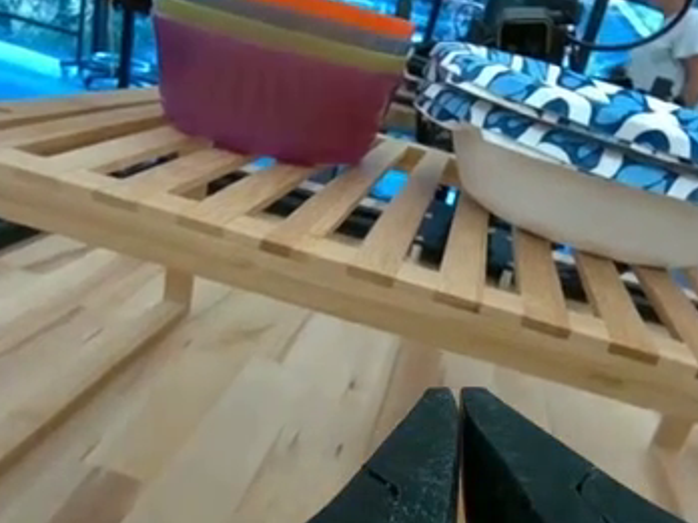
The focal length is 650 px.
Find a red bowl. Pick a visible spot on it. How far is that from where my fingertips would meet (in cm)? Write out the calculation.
Where the fingertips would meet: pixel (457, 418), depth ≈ 11.0 cm
Red bowl: pixel (291, 107), depth ≈ 27.5 cm
Ahead = object depth - fingertip depth = 27.5 - 11.0 = 16.5 cm
Right of the fingertips ≈ -5.5 cm
Down from the fingertips ≈ -10.3 cm
Straight-line distance = sqrt(ahead^2 + right^2 + down^2) = sqrt(16.5^2 + (-5.5)^2 + (-10.3)^2) = 20.2 cm
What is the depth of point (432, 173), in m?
0.34
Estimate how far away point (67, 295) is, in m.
0.47
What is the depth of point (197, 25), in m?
0.26
